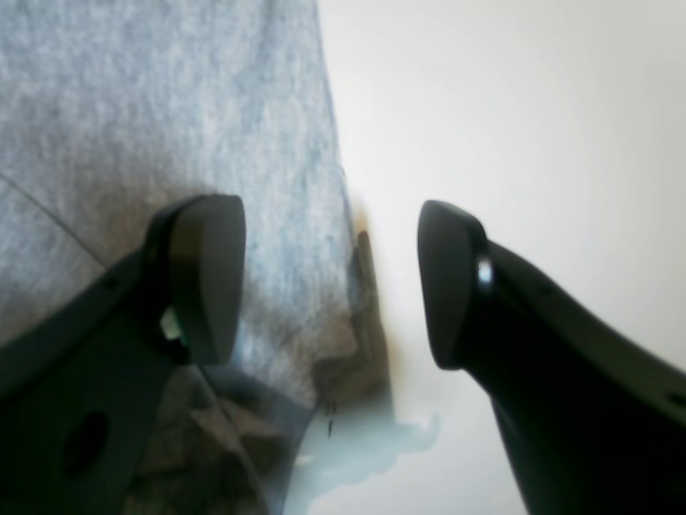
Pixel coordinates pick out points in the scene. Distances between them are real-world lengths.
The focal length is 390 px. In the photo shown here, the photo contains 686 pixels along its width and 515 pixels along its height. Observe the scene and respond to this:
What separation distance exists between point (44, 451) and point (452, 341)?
0.076 m

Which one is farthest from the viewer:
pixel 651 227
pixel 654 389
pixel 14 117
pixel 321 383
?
pixel 651 227

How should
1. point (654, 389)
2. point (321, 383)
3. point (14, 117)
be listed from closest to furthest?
point (654, 389)
point (14, 117)
point (321, 383)

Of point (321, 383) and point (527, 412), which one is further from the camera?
point (321, 383)

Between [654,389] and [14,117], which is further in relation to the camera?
[14,117]

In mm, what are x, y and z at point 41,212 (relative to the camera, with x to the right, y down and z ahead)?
(-90, -14, 113)

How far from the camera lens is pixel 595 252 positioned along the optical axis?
0.194 metres

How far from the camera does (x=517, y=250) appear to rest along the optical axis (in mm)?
177

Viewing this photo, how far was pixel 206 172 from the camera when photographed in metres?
0.128

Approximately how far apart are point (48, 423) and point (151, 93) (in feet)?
0.327

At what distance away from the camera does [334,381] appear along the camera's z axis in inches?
5.98

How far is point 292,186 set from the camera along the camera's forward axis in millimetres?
137

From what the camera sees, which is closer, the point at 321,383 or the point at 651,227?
the point at 321,383

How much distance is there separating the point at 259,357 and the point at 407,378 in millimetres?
65

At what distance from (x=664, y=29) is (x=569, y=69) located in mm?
63

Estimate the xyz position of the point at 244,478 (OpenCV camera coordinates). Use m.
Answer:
(-0.036, 0.081, 0.141)

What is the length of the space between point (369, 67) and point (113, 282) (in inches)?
4.42

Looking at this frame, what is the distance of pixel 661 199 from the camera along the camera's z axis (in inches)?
8.08

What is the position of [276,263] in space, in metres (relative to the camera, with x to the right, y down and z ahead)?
(-0.024, 0.002, 0.138)

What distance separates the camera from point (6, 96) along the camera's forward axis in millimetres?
107

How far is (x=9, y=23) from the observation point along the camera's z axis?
10.5cm

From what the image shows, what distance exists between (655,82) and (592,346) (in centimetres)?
19.8

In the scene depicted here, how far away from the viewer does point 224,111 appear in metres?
0.127
